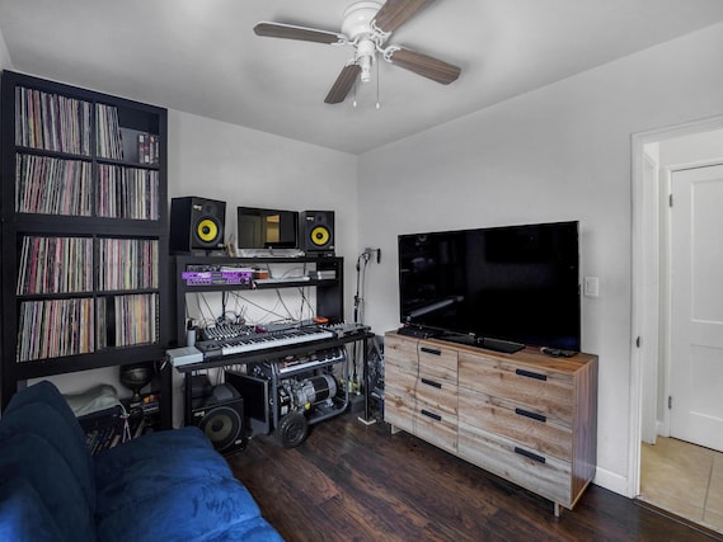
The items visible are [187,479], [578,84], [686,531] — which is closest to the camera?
[187,479]

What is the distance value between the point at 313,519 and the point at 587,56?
9.66ft

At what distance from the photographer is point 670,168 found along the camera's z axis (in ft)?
8.75

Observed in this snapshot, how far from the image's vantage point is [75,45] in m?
1.77

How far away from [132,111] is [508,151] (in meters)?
2.53

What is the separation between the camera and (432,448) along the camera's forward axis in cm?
253

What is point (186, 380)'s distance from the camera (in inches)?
82.7

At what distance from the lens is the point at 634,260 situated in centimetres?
204

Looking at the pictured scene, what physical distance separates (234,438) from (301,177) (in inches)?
90.5

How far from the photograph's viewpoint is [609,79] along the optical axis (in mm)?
2109

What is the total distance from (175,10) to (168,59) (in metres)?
0.45

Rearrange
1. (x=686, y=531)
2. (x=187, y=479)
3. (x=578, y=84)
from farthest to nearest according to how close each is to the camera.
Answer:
(x=578, y=84) → (x=686, y=531) → (x=187, y=479)

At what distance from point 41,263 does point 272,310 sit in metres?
1.64

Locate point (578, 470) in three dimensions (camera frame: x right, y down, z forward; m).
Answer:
(1.16, 1.07, 1.94)

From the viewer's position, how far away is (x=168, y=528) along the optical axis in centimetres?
121

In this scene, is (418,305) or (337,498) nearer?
(337,498)

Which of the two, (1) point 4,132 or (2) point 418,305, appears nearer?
(1) point 4,132

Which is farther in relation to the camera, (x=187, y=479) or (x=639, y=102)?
(x=639, y=102)

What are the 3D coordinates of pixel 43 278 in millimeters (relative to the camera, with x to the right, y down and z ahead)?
(-1765, 42, 1845)

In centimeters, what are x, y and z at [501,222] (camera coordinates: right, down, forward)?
(101, -35, 259)

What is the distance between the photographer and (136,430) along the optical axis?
220 centimetres

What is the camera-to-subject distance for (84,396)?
2.14 m

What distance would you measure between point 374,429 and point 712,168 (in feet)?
9.99
